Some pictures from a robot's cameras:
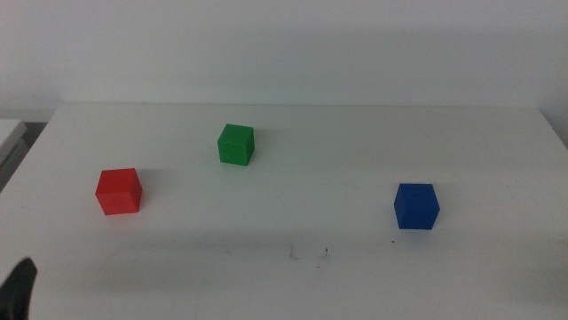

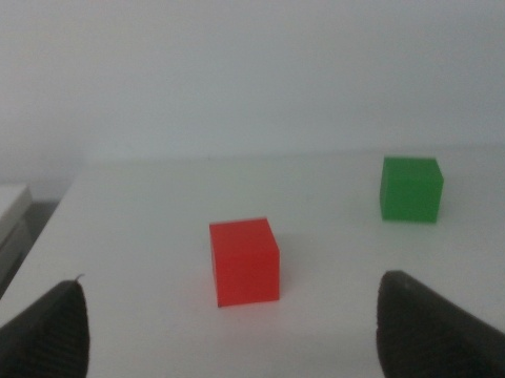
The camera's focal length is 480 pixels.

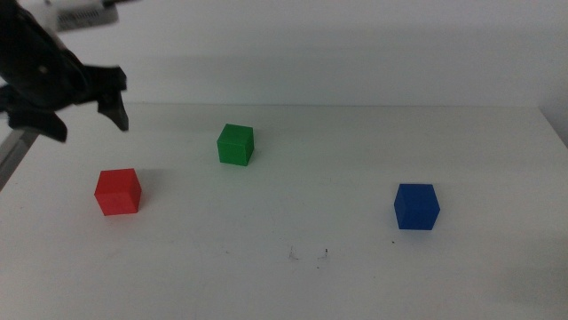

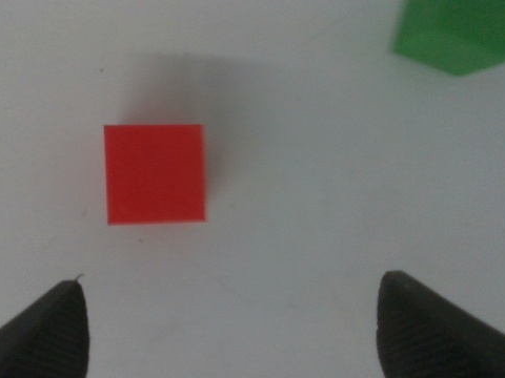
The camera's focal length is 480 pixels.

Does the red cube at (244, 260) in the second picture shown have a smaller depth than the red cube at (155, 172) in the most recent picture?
No
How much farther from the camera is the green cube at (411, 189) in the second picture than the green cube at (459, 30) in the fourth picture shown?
19.8cm
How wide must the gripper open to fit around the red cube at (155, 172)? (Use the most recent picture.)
5.0cm
